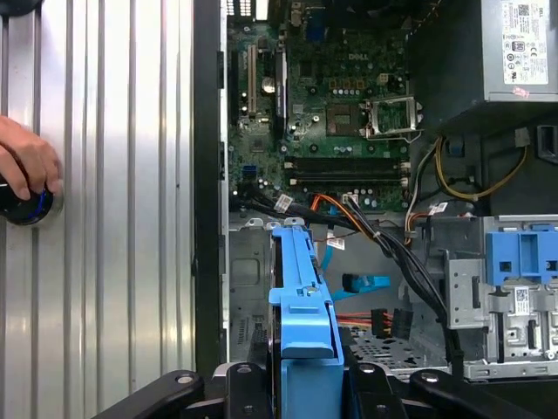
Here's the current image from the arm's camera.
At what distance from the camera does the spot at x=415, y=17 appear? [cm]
40.1 centimeters.
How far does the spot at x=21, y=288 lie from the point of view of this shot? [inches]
17.0 inches.
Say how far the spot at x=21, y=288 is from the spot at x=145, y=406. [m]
0.445 meters.
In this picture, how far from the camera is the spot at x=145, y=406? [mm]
93 millimeters.
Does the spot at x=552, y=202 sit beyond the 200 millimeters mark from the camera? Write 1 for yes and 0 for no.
1
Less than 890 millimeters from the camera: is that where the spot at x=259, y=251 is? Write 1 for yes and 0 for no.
1
